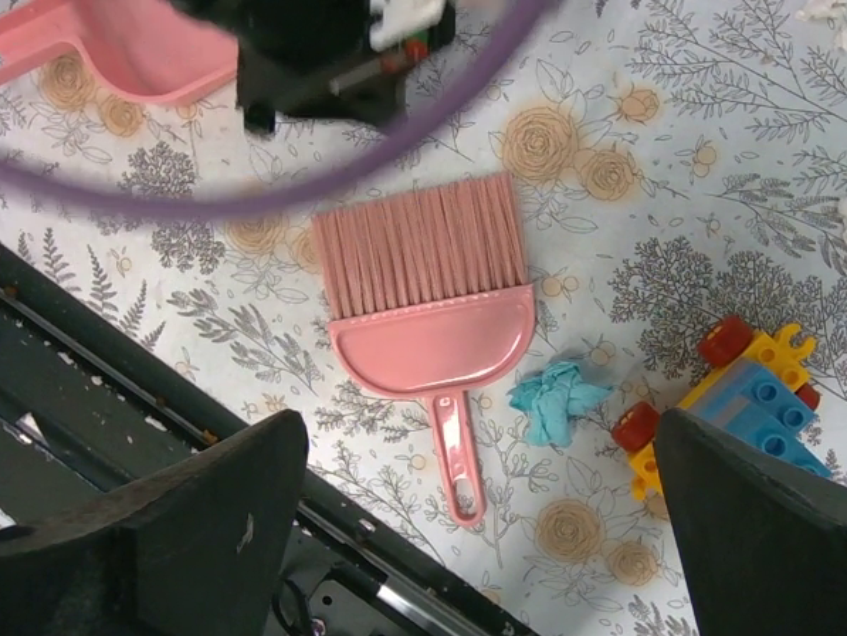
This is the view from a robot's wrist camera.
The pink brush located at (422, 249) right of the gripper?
No

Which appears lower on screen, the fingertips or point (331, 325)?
The fingertips

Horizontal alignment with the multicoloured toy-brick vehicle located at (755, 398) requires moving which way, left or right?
Right

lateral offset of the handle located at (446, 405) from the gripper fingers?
Left 2 centimeters

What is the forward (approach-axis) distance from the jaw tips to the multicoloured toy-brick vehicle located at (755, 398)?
7 centimeters

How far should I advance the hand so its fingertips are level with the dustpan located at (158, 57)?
28 centimeters

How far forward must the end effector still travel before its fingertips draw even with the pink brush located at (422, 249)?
18 centimeters

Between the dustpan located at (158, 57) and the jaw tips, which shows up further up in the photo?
The dustpan located at (158, 57)

